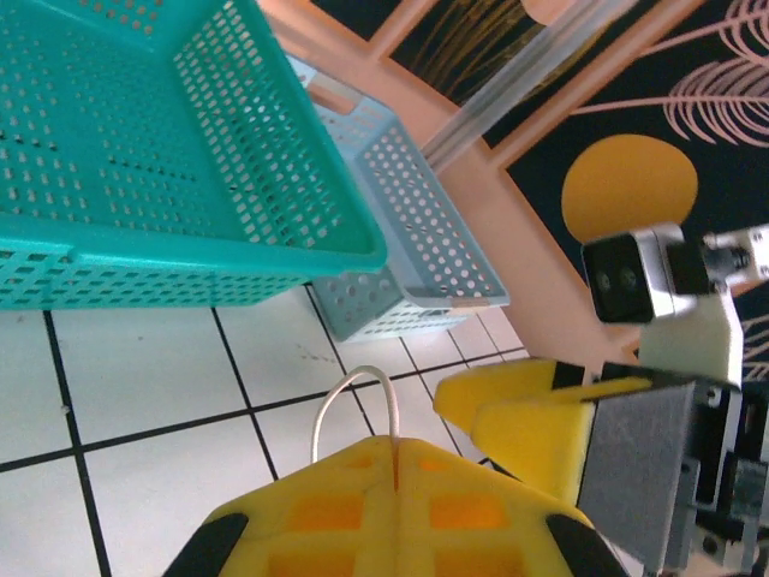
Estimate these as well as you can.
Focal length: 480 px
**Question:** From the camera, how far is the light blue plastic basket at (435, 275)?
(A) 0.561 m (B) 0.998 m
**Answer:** A

